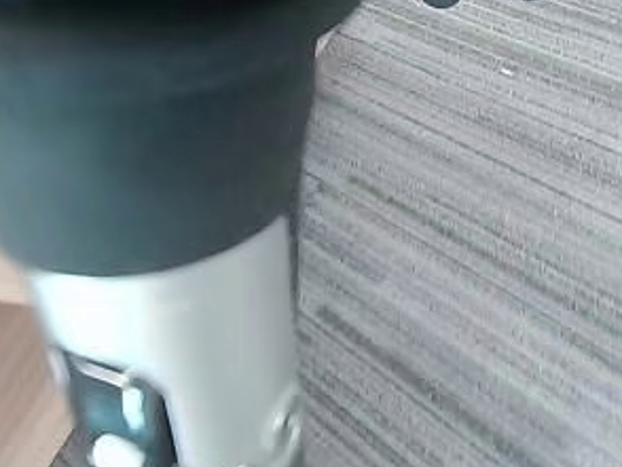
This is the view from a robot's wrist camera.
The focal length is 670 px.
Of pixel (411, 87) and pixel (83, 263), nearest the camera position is pixel (83, 263).
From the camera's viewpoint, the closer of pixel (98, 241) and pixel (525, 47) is pixel (98, 241).
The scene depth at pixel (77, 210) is 7 centimeters.
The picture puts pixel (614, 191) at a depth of 58 centimeters.
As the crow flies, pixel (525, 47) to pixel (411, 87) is 13 centimeters.
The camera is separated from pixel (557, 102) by 62 centimeters.
